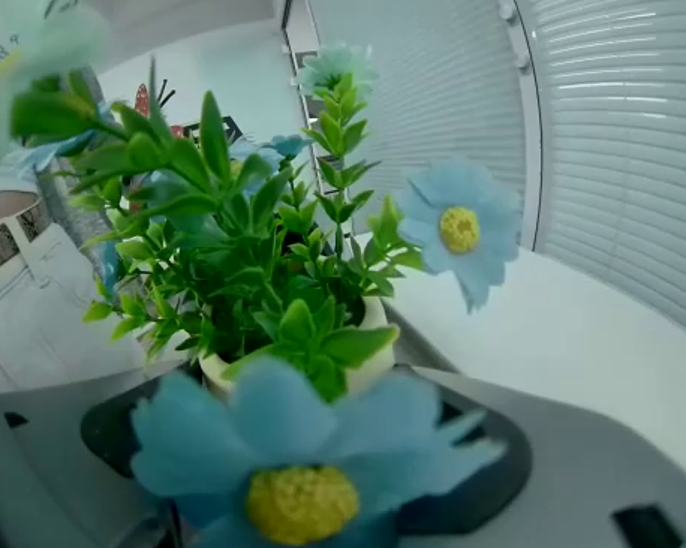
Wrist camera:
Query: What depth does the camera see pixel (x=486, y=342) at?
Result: 21.7 cm or so.
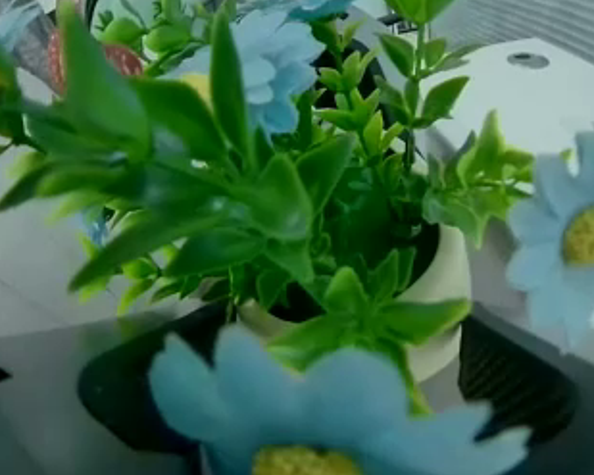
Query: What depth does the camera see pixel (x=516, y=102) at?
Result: 25.6 cm or so.
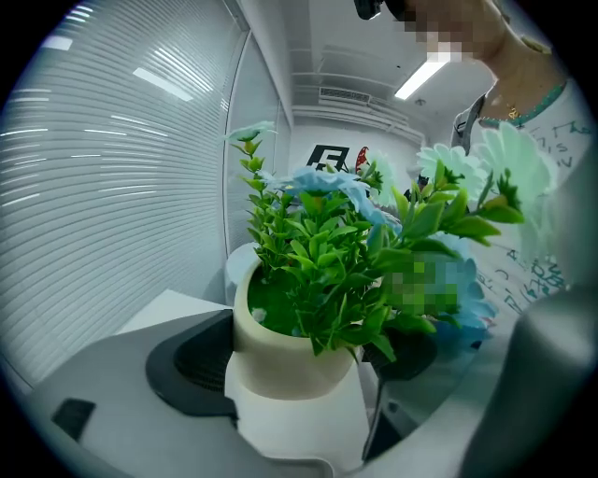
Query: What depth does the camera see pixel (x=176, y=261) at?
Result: 50.1 cm or so.
